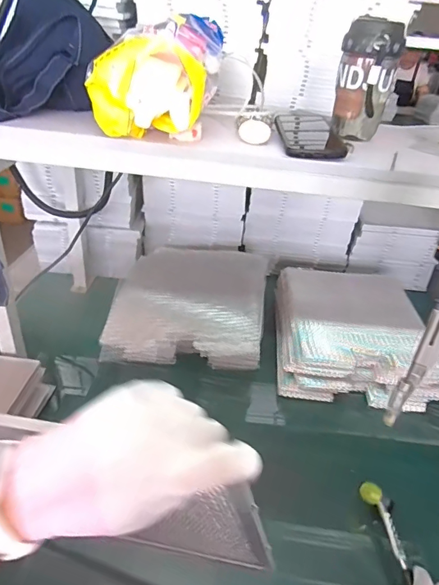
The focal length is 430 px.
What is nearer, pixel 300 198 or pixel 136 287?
pixel 136 287

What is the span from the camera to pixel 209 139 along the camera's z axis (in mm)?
605

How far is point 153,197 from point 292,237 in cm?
37.9

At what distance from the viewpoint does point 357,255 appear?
3.733ft

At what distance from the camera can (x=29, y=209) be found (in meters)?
1.030

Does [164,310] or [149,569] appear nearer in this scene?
[149,569]

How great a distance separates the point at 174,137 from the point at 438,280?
405 millimetres

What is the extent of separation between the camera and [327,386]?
81.6 centimetres

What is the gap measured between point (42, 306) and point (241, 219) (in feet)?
1.790

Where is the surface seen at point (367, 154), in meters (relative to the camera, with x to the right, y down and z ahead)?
(0.228, -0.213, 0.664)

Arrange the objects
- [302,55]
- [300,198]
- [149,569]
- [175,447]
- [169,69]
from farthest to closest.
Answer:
[300,198] → [302,55] → [149,569] → [169,69] → [175,447]

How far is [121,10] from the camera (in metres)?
0.815

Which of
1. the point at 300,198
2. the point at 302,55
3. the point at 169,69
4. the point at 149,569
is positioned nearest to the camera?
the point at 169,69

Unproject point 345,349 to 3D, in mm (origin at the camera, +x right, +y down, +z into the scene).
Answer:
(239, 108, 816)

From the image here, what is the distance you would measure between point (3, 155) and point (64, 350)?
1.879 feet

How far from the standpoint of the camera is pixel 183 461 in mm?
267

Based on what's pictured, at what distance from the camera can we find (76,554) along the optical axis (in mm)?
654

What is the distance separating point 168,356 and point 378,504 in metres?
0.463

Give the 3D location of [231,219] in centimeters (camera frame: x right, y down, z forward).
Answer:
(3.1, -18.8, 110.2)

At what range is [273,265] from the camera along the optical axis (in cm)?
119.1

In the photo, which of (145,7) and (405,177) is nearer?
(405,177)

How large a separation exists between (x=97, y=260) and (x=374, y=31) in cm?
76.7

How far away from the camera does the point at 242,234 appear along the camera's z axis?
44.69 inches
